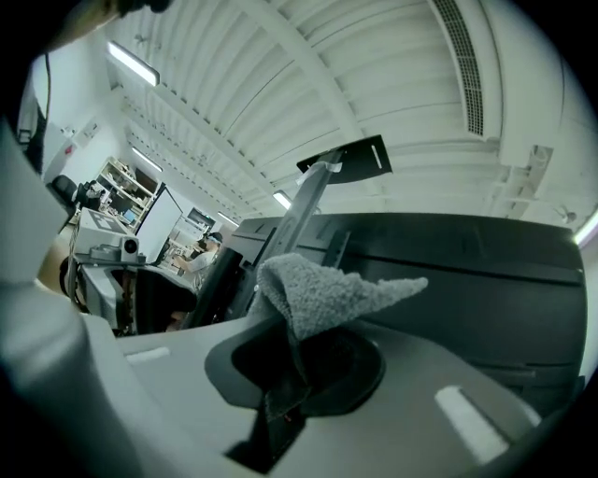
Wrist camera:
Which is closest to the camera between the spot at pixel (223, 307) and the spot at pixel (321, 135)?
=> Pretty sure it's the spot at pixel (223, 307).
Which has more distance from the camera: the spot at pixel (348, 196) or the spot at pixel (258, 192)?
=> I'd go with the spot at pixel (258, 192).
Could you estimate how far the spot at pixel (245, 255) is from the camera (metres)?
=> It's about 0.487 metres away.
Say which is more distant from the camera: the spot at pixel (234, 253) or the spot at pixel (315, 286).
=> The spot at pixel (234, 253) is farther.
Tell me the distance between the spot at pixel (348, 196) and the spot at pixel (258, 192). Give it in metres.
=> They're about 1.900 metres apart.
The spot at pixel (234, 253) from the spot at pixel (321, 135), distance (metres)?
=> Estimated: 1.539 metres.
